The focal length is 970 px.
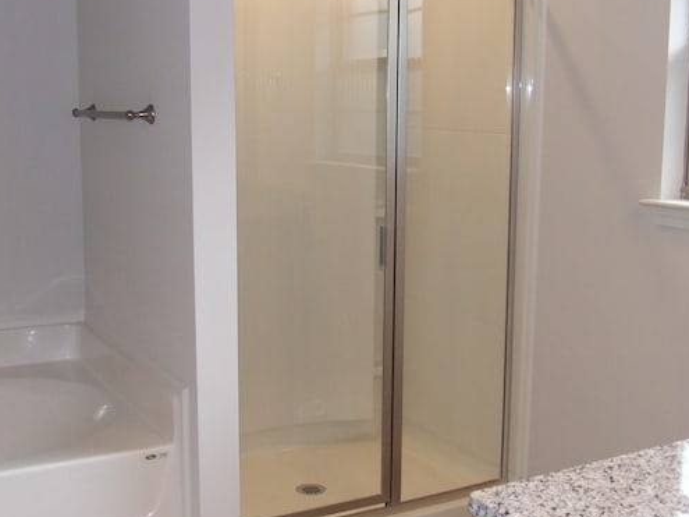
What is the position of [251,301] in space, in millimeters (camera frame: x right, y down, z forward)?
(-308, 143, 3195)

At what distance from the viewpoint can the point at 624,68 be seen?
281 centimetres

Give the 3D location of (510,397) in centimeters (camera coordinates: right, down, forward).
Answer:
(57, 48, 334)

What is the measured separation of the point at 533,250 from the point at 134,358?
1.33m

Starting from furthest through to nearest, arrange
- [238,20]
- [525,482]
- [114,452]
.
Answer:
[238,20] > [114,452] > [525,482]

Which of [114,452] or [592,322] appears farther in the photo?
[592,322]

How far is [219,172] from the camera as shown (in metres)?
2.37

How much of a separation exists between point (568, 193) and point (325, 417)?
1137 millimetres

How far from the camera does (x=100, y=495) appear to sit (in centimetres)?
243

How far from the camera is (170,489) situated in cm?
253

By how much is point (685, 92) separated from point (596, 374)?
879 millimetres

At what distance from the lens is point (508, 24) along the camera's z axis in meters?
3.19

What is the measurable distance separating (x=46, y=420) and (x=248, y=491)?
2.20 feet

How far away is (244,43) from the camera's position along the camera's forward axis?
9.86 feet

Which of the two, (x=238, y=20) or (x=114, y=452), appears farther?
(x=238, y=20)

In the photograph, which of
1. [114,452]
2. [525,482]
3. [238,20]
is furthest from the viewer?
[238,20]

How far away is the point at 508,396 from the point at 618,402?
0.50m

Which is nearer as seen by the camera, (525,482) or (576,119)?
(525,482)

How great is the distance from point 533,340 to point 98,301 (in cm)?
145

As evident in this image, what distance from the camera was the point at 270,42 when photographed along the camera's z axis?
3029mm

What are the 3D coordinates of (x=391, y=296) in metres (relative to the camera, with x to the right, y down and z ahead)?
(0.15, 0.12, 3.14)

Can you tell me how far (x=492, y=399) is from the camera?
3382 mm

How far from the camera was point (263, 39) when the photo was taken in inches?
119
